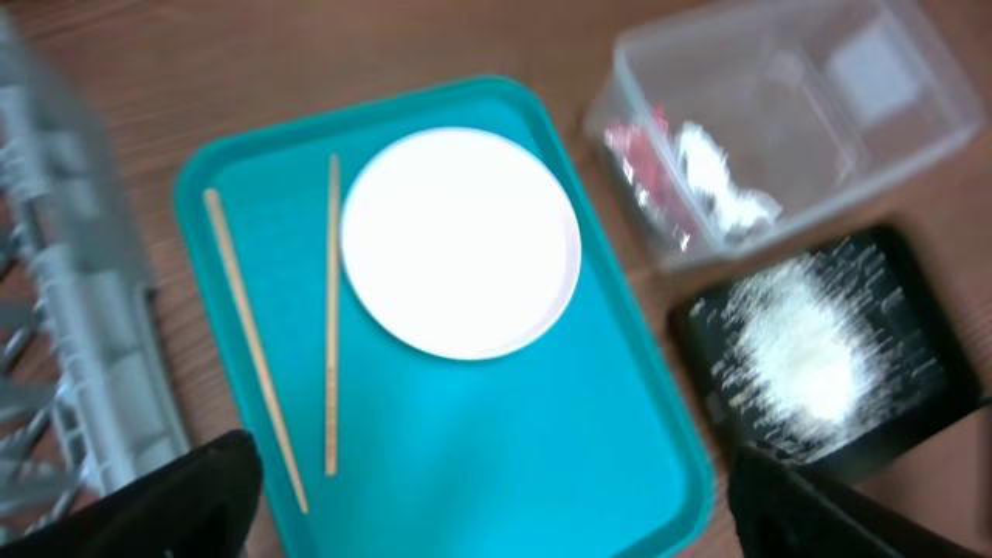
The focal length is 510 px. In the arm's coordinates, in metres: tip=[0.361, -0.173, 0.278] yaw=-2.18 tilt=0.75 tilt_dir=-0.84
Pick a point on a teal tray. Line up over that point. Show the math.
Teal tray: at (521, 454)
Spot straight below the gripper: (410, 430)
Offset right in the image ≈ 0.082 m
Offset up in the image ≈ -0.017 m
Image right, in the arm's axes = (cos(yaw), sin(yaw)) = (cos(-2.18), sin(-2.18)) = (-0.572, -0.820)
Image up, in the arm's axes = (-sin(yaw), cos(yaw)) = (0.820, -0.572)
Move = offset right × image right + offset up × image up = 0.082 × (-0.572, -0.820) + (-0.017) × (0.820, -0.572) = (-0.061, -0.058) m
Target = tip + move = (0.361, -0.173) + (-0.061, -0.058) = (0.300, -0.231) m
Distance to move = √((-0.061)² + (-0.058)²) = 0.084 m
Lined up already (within 0.02 m)? 0.084 ≥ 0.02, so no
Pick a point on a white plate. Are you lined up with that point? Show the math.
White plate: at (462, 245)
Spot straight below the gripper: (410, 430)
Offset right in the image ≈ 0.033 m
Offset up in the image ≈ 0.143 m
Image right, in the arm's axes = (cos(yaw), sin(yaw)) = (cos(-2.18), sin(-2.18)) = (-0.572, -0.820)
Image up, in the arm's axes = (-sin(yaw), cos(yaw)) = (0.820, -0.572)
Move = offset right × image right + offset up × image up = 0.033 × (-0.572, -0.820) + 0.143 × (0.820, -0.572) = (0.098, -0.109) m
Target = tip + move = (0.361, -0.173) + (0.098, -0.109) = (0.459, -0.282) m
Distance to move = √(0.098² + (-0.109)²) = 0.147 m
Lined up (within 0.02 m)? 0.147 ≥ 0.02, so no
